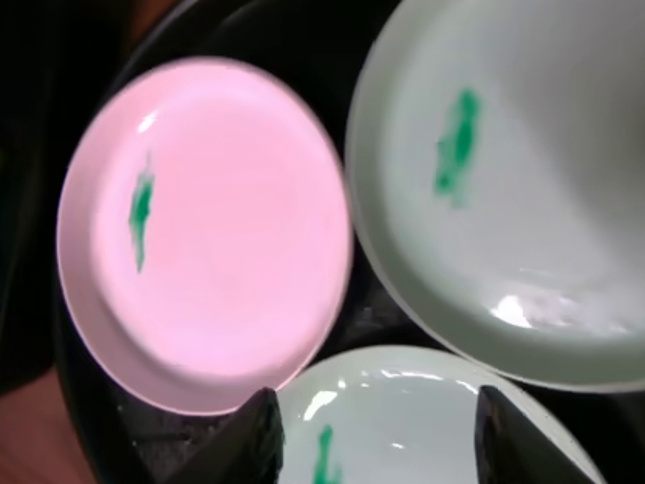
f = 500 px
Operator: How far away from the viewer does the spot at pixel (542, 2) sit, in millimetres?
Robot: 194 mm
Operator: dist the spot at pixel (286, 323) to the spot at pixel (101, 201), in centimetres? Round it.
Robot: 14 cm
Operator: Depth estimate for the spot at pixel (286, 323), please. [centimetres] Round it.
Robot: 26 cm
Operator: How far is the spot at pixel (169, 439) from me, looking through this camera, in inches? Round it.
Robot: 12 in
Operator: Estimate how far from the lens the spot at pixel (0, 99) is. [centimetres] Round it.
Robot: 36 cm
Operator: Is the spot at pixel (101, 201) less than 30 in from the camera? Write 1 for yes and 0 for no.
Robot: 1
